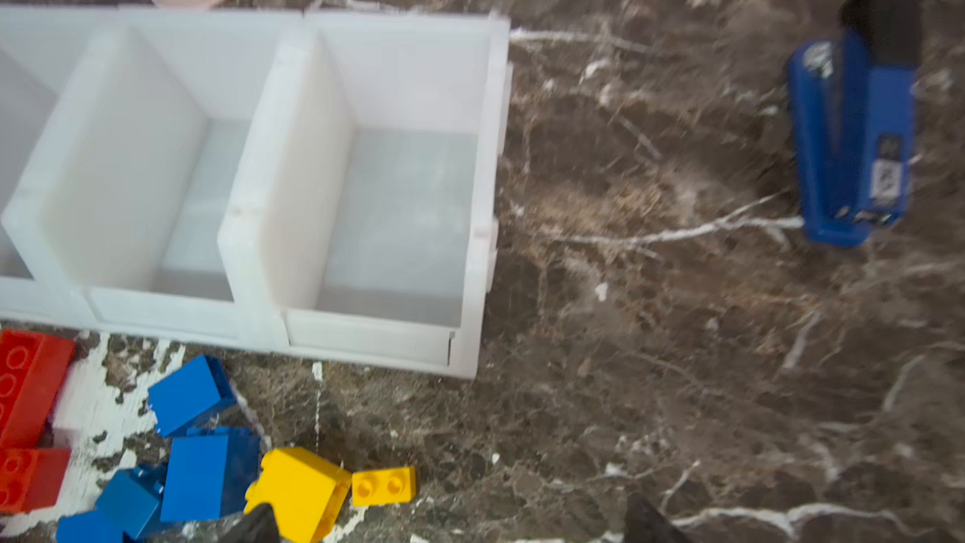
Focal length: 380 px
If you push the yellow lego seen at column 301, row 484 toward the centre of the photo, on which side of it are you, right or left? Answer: left
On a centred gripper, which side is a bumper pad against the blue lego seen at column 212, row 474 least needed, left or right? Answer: right
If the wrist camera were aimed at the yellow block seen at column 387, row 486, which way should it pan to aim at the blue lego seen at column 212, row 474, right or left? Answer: left
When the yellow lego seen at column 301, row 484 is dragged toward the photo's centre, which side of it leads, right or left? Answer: right
